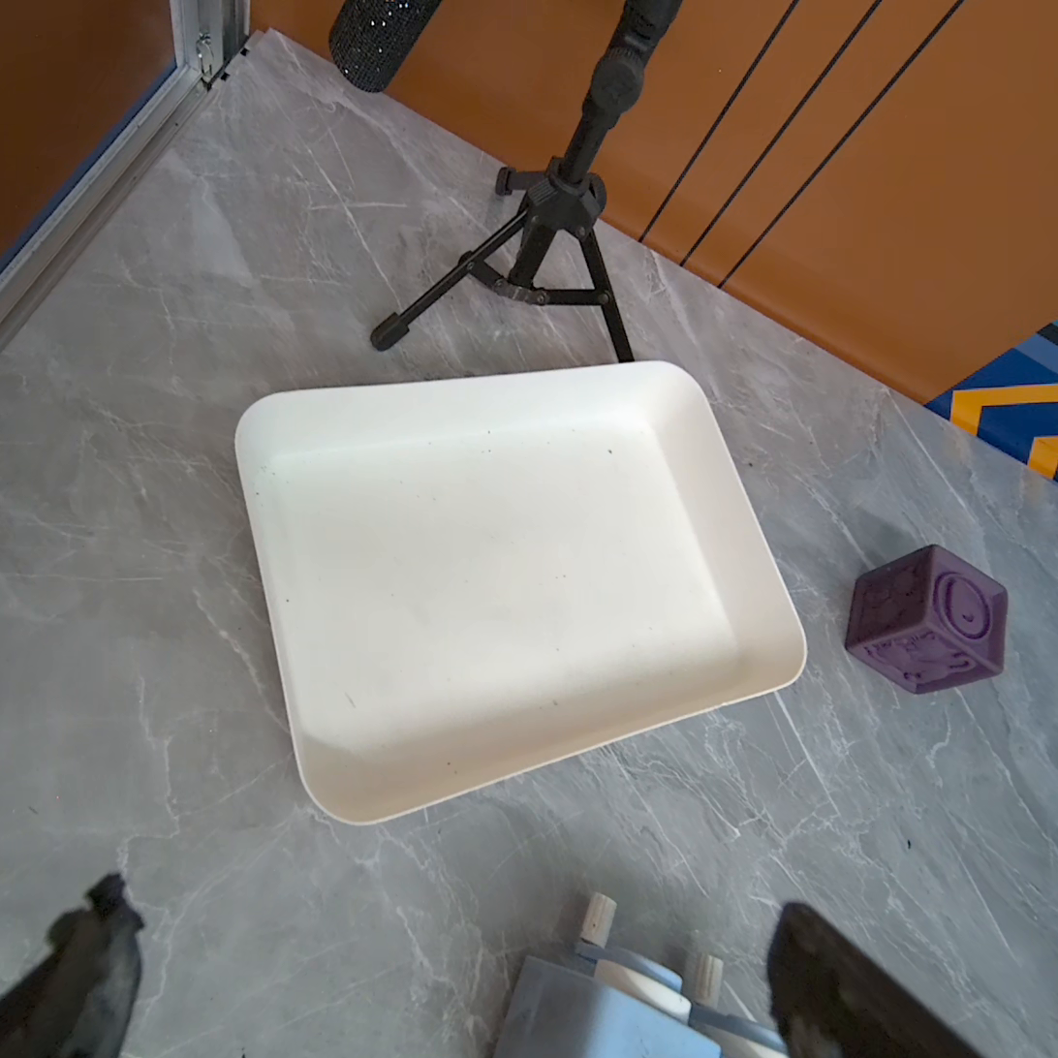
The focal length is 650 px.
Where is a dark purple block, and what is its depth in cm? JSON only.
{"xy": [929, 607], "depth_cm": 36.9}
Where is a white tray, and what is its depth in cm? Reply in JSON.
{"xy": [522, 583], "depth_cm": 35.7}
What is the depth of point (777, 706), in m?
0.38
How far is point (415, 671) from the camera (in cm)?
32.3
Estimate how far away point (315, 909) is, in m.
0.28
